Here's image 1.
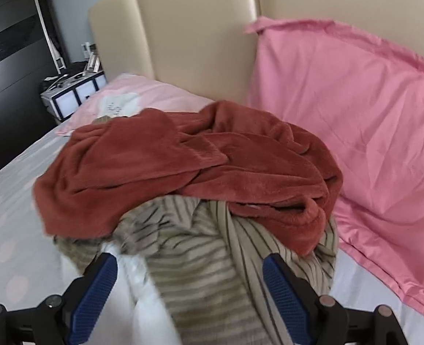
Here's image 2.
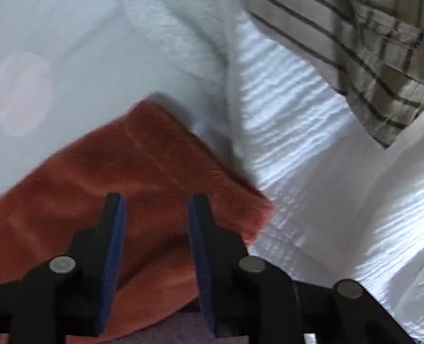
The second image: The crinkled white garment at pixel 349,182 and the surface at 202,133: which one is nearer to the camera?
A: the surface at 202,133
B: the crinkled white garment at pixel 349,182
B

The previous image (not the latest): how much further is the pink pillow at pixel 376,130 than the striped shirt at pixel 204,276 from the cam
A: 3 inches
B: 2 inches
A

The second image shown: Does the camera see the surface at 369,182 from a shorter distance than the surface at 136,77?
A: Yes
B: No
A

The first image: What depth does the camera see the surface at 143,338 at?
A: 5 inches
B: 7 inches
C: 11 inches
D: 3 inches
B

